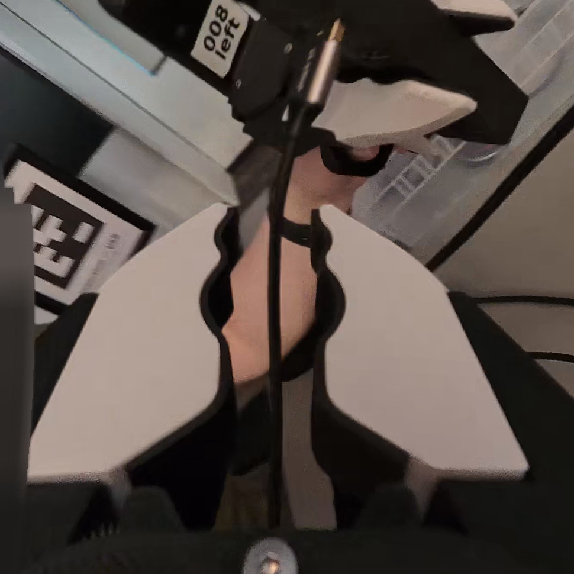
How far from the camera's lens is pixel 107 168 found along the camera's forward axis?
265.8 centimetres

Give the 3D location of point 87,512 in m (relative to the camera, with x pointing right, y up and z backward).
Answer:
(-0.025, -0.027, -0.062)

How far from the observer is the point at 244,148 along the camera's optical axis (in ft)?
9.890

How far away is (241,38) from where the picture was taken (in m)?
0.256

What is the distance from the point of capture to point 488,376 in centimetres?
8.0

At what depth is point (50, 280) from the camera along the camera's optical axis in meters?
0.889

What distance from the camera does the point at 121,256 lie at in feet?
3.166

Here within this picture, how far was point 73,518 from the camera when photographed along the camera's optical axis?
0.061m

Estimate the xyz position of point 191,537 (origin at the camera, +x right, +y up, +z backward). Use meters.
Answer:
(-0.011, -0.027, -0.057)

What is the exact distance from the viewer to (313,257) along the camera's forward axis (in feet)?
0.400

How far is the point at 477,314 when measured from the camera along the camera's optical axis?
9.1cm
